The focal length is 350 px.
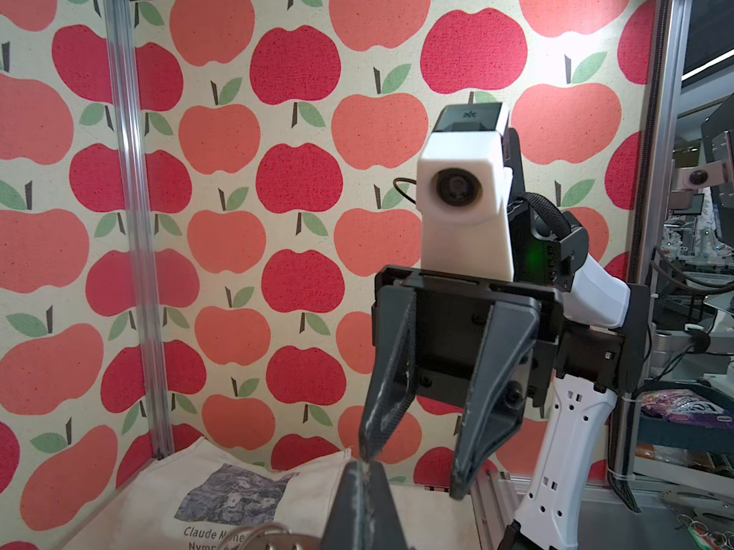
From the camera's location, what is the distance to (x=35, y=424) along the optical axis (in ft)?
1.951

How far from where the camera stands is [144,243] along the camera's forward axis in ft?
2.592

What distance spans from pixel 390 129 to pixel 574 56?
0.341 m

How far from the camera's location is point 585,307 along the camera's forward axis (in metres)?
0.399

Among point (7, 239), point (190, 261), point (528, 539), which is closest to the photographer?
point (528, 539)

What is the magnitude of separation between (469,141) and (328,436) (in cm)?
78.6

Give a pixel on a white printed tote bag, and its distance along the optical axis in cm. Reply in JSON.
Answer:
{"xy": [221, 507], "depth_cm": 56.6}

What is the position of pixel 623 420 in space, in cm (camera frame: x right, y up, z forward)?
(49.7, -26.5, 68.7)

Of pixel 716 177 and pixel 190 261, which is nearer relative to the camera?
pixel 716 177

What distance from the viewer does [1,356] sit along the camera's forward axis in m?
0.548

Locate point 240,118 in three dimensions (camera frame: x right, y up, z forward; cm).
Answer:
(-26.3, 30.5, 73.1)

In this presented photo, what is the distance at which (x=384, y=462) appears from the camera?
2.628 feet

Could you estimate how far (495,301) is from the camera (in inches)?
7.00

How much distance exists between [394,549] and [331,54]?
767 mm

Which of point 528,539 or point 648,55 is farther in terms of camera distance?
point 648,55

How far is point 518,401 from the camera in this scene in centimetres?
17.5

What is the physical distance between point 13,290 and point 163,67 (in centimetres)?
49.0

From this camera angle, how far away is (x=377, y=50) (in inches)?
26.36
